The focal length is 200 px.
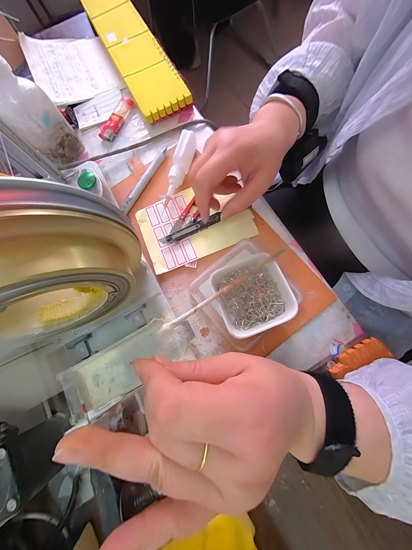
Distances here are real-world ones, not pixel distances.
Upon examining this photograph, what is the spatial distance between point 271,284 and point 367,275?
0.461 feet

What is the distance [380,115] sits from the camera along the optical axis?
17.7 cm

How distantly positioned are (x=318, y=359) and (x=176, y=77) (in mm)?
459

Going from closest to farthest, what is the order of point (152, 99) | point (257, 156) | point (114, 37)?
1. point (257, 156)
2. point (152, 99)
3. point (114, 37)

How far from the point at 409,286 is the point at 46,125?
478 mm

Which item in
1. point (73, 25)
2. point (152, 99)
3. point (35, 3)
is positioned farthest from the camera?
point (35, 3)

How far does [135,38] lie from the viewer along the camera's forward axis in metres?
0.348

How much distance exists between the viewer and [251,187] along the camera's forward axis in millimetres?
217

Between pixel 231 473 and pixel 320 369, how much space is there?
18.9 centimetres

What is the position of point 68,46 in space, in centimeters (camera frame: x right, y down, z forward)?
(-25.4, -42.1, 37.0)

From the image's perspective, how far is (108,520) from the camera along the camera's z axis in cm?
10.0

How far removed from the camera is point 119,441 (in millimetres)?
95

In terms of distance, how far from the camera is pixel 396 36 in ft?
0.560

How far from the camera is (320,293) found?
0.249m

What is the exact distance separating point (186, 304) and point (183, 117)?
0.314 meters

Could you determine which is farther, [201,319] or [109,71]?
[109,71]

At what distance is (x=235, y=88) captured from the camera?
4.335 ft

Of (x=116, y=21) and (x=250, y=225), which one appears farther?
(x=116, y=21)

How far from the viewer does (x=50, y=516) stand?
211 mm

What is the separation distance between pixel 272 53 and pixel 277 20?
14.1cm

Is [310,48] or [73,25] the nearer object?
[310,48]

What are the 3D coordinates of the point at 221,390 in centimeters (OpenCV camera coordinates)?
(0.8, 5.9, 10.2)

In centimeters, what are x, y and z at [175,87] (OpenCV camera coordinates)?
(-4.7, -29.4, 31.5)
